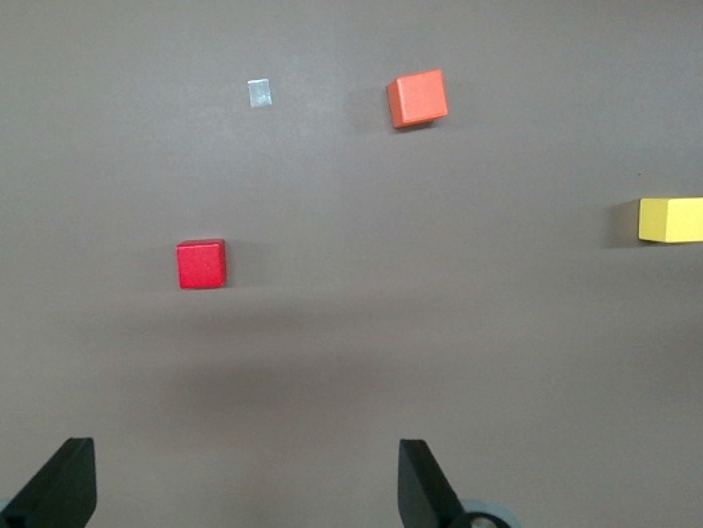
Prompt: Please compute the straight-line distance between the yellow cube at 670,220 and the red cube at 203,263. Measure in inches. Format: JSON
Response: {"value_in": 20.8}

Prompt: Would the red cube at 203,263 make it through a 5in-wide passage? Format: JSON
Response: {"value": true}

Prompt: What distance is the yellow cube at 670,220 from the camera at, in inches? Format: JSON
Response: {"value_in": 22.7}

